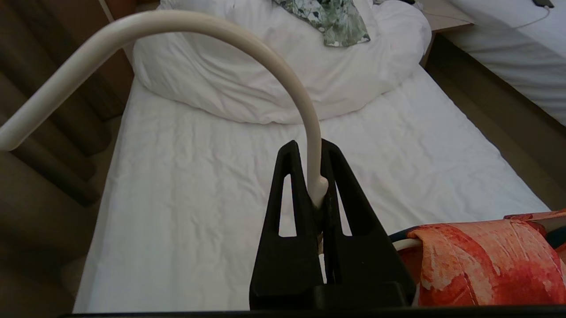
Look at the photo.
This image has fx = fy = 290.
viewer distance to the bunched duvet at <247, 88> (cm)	92.7
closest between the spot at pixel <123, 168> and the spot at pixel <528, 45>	spot at pixel <123, 168>
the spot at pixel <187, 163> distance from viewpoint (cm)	90.7
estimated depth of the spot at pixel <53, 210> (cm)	119.2
